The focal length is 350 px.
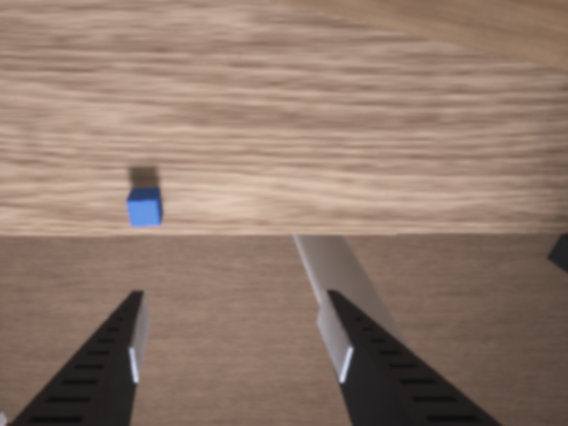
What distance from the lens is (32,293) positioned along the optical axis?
3.076 ft

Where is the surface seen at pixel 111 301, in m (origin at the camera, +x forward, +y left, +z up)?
(1.007, 0.549, -0.283)

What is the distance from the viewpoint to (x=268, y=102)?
0.226 m

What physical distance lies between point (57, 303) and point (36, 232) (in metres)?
0.950

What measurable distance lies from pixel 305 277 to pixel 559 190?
2.740 ft

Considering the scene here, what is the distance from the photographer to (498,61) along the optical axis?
9.64 inches

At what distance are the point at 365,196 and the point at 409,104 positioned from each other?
0.215ft

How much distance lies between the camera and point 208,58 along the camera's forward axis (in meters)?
0.206

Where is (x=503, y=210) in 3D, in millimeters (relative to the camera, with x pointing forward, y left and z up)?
(302, -156, 0)

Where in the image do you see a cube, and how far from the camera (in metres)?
(144,207), 0.220 metres

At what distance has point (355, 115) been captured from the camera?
242 mm

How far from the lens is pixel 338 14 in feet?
0.692

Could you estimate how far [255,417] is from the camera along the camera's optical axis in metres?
1.424

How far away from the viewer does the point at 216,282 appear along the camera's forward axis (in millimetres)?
1045
